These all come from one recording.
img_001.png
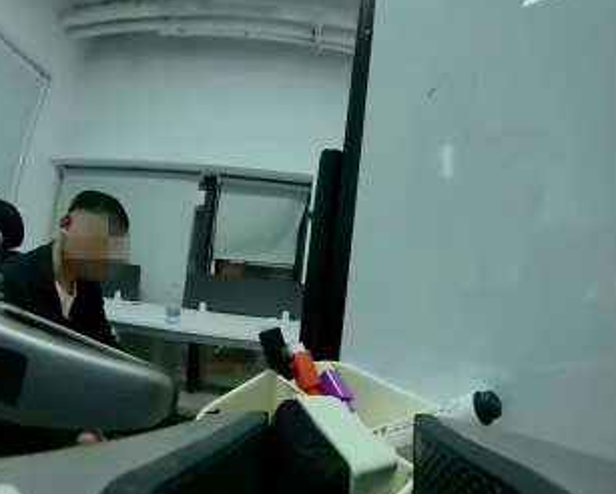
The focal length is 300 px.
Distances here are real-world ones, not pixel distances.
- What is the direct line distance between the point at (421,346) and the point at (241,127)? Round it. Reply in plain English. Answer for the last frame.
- roughly 8 feet
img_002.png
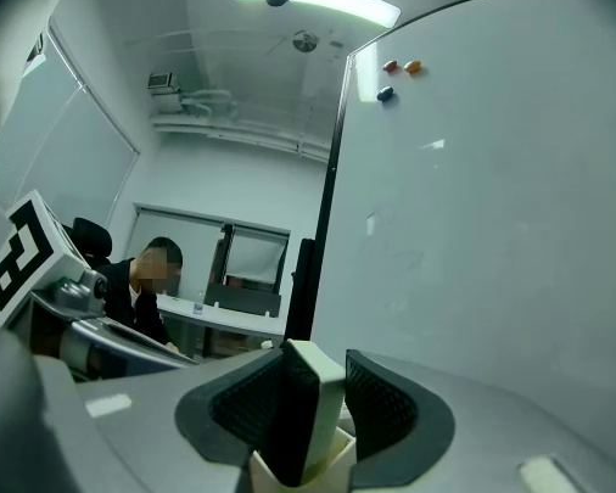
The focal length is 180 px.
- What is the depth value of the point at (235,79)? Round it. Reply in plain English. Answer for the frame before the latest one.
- Its depth is about 7 feet.
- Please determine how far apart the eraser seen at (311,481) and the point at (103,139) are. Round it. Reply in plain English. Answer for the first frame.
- Best guess: 9 feet.
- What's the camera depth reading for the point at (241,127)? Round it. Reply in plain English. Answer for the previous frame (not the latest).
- Approximately 7 feet.
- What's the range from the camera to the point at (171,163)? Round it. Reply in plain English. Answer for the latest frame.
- It's roughly 7 feet from the lens.
